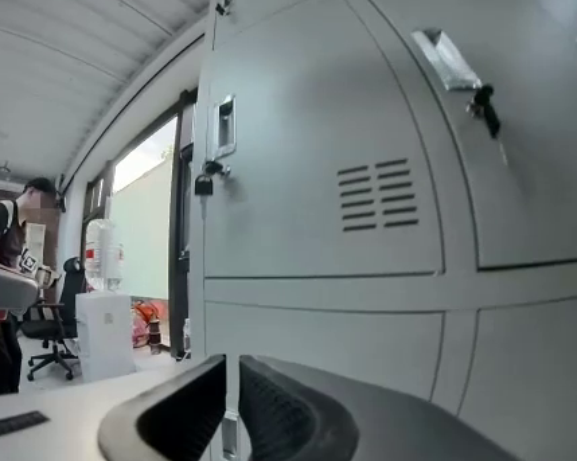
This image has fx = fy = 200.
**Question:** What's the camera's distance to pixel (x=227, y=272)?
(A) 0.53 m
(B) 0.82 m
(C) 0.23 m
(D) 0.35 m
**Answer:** (C) 0.23 m

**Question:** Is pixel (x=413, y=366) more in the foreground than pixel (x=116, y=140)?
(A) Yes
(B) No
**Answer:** (A) Yes

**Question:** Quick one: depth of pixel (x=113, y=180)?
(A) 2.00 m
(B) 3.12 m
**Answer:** (A) 2.00 m

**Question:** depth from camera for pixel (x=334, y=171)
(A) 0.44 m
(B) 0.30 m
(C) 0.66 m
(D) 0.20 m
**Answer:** (D) 0.20 m

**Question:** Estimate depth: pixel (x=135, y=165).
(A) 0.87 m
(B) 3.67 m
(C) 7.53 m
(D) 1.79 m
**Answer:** (D) 1.79 m

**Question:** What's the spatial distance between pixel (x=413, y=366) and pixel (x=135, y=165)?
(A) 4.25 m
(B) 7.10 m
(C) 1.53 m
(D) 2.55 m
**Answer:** (D) 2.55 m

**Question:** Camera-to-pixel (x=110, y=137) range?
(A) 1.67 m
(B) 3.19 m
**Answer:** (A) 1.67 m

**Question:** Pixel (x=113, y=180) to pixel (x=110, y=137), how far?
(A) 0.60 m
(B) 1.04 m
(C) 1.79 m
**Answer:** (A) 0.60 m

